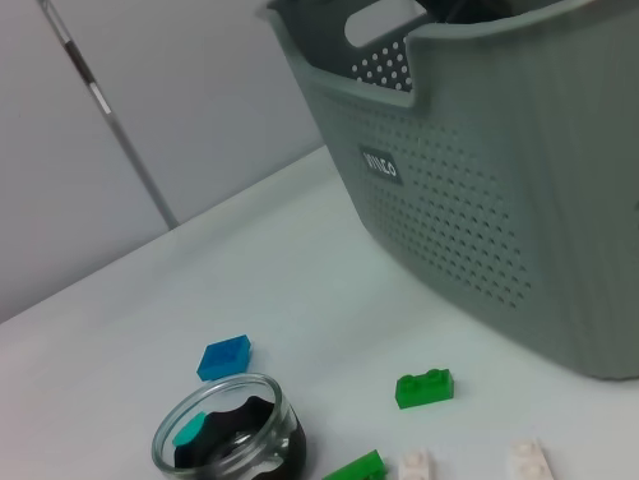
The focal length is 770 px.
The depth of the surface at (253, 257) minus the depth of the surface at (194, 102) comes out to -0.135 metres.
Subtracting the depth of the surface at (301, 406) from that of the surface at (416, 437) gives -0.066 metres.
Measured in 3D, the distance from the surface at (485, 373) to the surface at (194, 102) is 0.513 metres.
